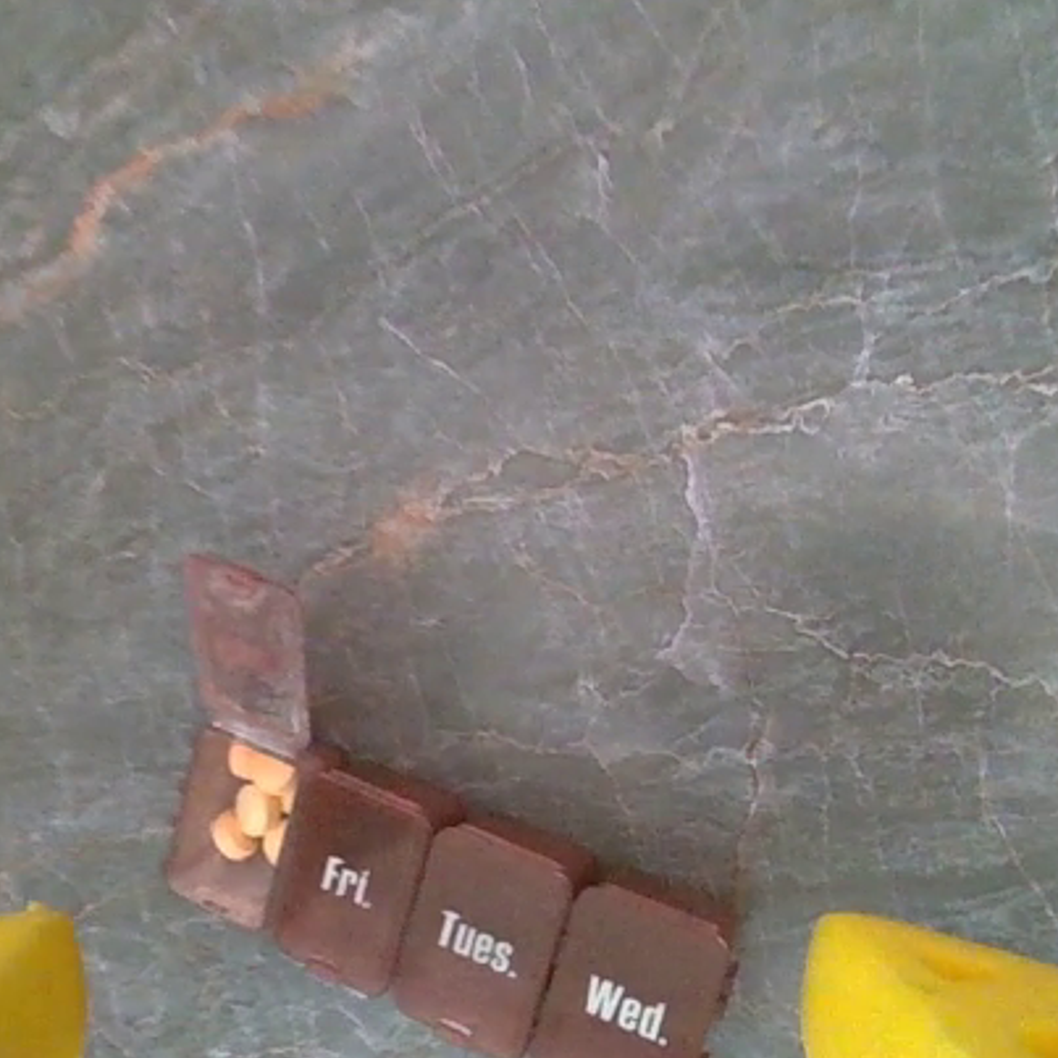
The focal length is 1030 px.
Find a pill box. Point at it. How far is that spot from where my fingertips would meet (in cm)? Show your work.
Where the fingertips would meet: at (445, 962), depth ≈ 9.3 cm
Pill box: at (644, 972), depth ≈ 17.7 cm
Ahead = object depth - fingertip depth = 17.7 - 9.3 = 8.4 cm
Right of the fingertips ≈ 3.5 cm
Down from the fingertips ≈ 3.3 cm
Total distance = sqrt(ahead^2 + right^2 + down^2) = sqrt(8.4^2 + 3.5^2 + 3.3^2) = 9.7 cm
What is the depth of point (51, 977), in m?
0.09
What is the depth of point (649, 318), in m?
0.20
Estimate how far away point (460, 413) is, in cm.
21.4
